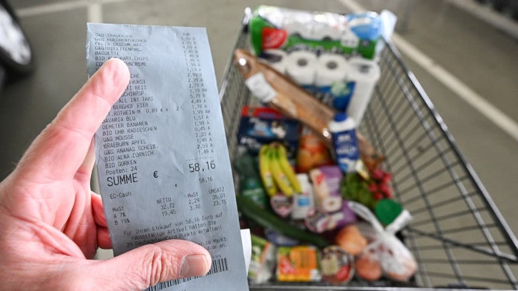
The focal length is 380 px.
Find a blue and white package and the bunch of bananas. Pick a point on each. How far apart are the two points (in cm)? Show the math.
Blue and white package: at (344, 142), depth ≈ 113.6 cm
Bunch of bananas: at (277, 171), depth ≈ 114.1 cm
Offset across the image ≈ 21.8 cm
Depth offset = 114.1 - 113.6 = 0.5 cm
Distance = √(offset across the image² + depth offset²) = √(21.8² + 0.5²) = 21.8 cm
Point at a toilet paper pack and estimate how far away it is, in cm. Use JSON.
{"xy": [316, 30], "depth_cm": 114.7}
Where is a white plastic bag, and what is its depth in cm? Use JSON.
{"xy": [386, 244], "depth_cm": 102.4}
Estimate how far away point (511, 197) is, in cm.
144.8
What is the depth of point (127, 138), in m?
0.556
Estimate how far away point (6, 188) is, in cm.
54.3
